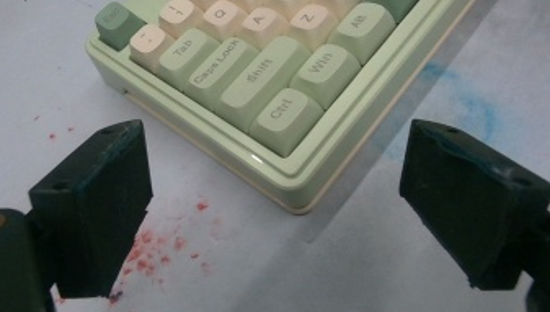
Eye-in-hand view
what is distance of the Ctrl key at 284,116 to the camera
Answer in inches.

4.8 in

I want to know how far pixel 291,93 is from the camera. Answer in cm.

12.7 cm

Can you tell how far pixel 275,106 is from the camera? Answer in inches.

5.0 in

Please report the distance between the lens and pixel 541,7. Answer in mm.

153 mm

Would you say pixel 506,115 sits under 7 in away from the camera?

Yes

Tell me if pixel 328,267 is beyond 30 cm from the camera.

No

